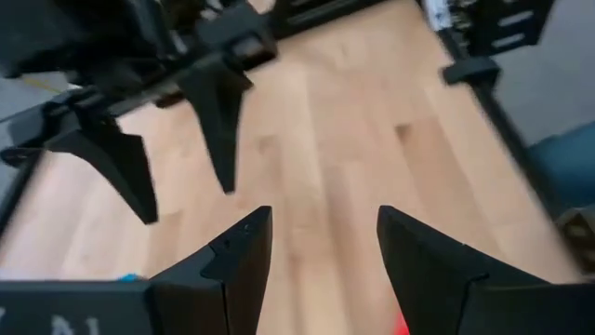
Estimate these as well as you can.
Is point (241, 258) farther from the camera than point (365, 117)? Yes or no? no
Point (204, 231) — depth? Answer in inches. 14.4 in
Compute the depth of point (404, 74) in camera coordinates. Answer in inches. 15.2 in
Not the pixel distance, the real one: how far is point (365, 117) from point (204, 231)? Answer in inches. 9.5 in
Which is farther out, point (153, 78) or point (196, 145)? point (196, 145)
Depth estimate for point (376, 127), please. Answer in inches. 14.2 in
